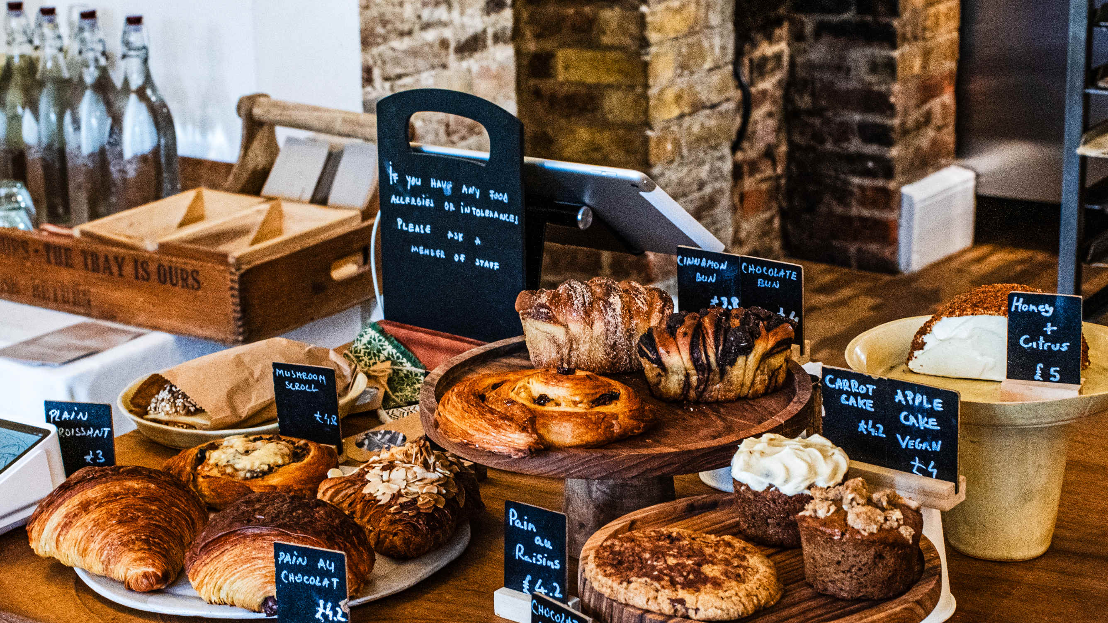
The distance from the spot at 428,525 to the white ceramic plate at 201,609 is 0.2 metres.
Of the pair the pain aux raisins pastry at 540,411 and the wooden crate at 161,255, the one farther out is the wooden crate.
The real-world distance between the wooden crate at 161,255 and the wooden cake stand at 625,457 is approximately 1.1 metres.
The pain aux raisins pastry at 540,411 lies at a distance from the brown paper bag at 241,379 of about 0.5 metres.
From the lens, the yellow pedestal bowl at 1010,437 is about 1.7 metres away.
